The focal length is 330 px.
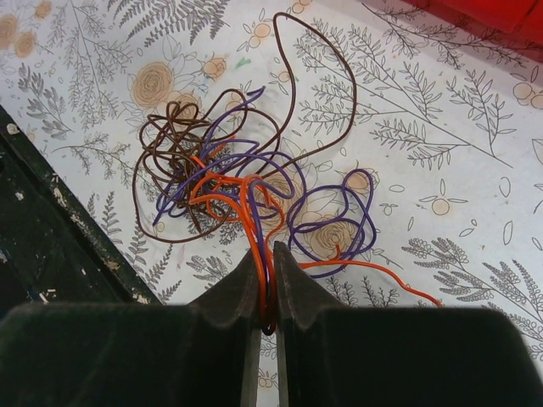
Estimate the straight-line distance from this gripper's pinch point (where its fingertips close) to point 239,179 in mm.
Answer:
81

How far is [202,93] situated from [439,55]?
16.2cm

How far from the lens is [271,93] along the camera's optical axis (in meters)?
0.23

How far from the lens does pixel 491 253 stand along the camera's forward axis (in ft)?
0.57

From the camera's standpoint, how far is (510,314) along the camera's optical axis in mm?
168

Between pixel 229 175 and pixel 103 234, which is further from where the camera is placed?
pixel 103 234

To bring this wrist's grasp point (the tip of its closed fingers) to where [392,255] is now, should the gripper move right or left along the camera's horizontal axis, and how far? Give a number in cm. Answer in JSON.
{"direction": "right", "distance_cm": 7.1}

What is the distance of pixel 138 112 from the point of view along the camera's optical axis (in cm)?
26.8

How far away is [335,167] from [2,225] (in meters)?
0.31

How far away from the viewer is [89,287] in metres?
0.27

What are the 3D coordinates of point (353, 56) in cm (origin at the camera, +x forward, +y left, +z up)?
(21.6, -5.3, 9.8)

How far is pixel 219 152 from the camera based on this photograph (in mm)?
238

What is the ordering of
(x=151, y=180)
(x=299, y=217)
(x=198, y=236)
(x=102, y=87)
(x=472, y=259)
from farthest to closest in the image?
(x=102, y=87), (x=151, y=180), (x=198, y=236), (x=299, y=217), (x=472, y=259)

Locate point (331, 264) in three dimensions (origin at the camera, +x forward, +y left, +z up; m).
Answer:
(0.199, -0.036, -0.034)

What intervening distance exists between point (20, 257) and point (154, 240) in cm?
14.6

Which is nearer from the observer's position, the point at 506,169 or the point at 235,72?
the point at 506,169

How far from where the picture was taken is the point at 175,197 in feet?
0.77

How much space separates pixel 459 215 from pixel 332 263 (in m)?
0.07

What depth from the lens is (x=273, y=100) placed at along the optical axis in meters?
0.23

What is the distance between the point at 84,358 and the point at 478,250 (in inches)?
7.67

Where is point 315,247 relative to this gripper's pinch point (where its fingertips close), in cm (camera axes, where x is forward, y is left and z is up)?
(5.7, -2.8, -0.6)

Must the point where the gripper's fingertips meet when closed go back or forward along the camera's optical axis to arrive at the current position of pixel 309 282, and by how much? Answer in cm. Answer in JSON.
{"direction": "back", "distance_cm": 5.2}

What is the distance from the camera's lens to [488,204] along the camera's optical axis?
17.9 centimetres

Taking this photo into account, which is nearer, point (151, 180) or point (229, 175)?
point (229, 175)

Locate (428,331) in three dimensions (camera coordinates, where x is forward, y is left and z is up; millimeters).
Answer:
(32, -15, -12)

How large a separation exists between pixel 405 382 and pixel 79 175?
0.31 m

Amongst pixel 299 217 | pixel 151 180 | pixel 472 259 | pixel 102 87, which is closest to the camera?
pixel 472 259
